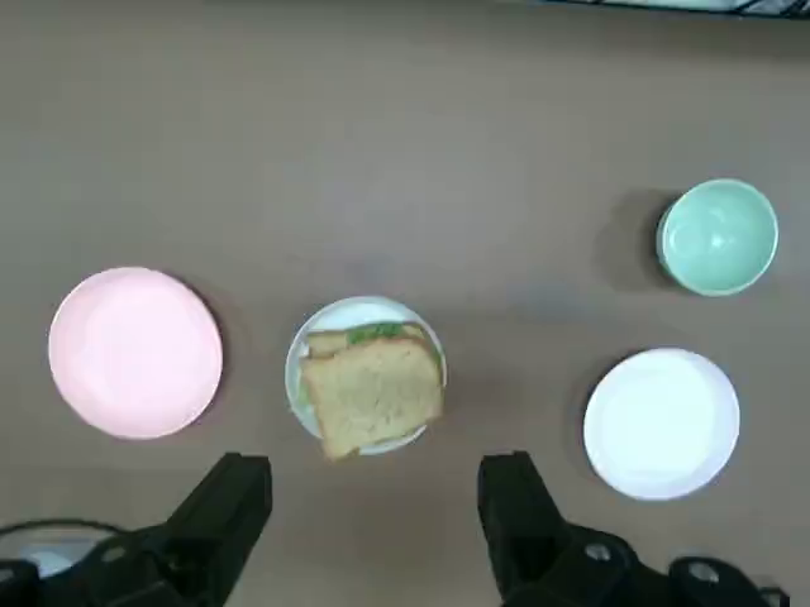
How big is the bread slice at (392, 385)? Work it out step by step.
Actual span ≈ 13.7 cm
Edge pixels: (316, 410), (439, 371)
Span in the image = √((439 − 316)² + (410 − 371)²) = 129 px
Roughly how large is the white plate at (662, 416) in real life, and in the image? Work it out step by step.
Actual span ≈ 18.1 cm
Edge pixels: (585, 424), (738, 424)
Span in the image = 738 − 585 = 153 px
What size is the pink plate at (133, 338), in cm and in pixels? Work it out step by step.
Actual span ≈ 20.0 cm
Edge pixels: (73, 290), (198, 416)
Span in the image = √((198 − 73)² + (416 − 290)²) = 177 px
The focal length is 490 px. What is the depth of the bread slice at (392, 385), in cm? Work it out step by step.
Depth = focal length × actual span / span in the image = 490 × 13.7 / 129 = 52.0 cm
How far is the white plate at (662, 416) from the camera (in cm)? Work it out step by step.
Depth = focal length × actual span / span in the image = 490 × 18.1 / 153 = 58.0 cm
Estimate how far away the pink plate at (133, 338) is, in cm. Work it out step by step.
Depth = focal length × actual span / span in the image = 490 × 20.0 / 177 = 55.4 cm
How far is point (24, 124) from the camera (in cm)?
55.3
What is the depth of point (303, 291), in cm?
57.5
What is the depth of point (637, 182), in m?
0.557
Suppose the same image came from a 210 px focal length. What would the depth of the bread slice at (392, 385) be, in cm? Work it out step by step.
Depth = focal length × actual span / span in the image = 210 × 13.7 / 129 = 22.3 cm
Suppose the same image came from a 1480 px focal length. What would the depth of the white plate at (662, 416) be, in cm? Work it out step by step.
Depth = focal length × actual span / span in the image = 1480 × 18.1 / 153 = 175.1 cm
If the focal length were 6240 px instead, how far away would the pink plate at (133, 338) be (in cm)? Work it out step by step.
Depth = focal length × actual span / span in the image = 6240 × 20.0 / 177 = 705.1 cm
